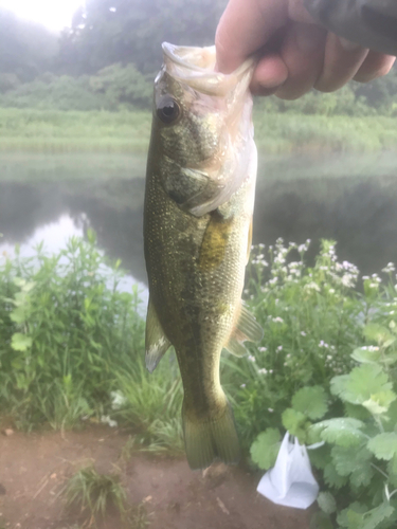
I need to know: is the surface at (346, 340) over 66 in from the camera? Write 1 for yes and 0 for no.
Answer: 0
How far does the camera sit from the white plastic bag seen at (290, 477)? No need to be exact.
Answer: Approx. 38 in
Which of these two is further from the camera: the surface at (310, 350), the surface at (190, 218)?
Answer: The surface at (310, 350)
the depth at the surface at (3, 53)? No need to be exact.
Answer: Approx. 55 in
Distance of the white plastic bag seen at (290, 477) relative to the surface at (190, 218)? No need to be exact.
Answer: Approx. 26 in
